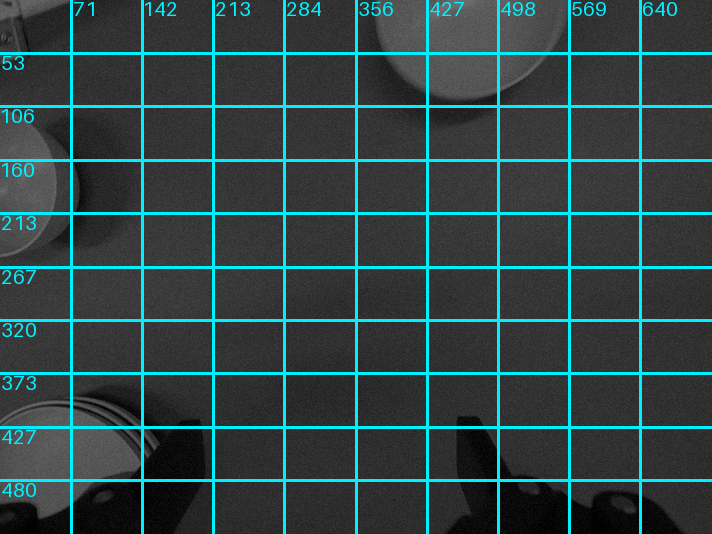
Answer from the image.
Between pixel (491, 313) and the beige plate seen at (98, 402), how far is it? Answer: roughly 381 mm
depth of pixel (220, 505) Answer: roughly 423 mm
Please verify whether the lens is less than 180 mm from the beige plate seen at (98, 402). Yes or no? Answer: no
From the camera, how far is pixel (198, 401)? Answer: roughly 423 mm
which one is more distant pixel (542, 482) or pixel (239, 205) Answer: pixel (239, 205)
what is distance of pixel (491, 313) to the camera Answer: roughly 370 mm
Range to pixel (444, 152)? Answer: roughly 371 mm
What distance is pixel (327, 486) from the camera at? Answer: roughly 403 mm
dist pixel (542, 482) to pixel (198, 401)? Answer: roughly 386 mm
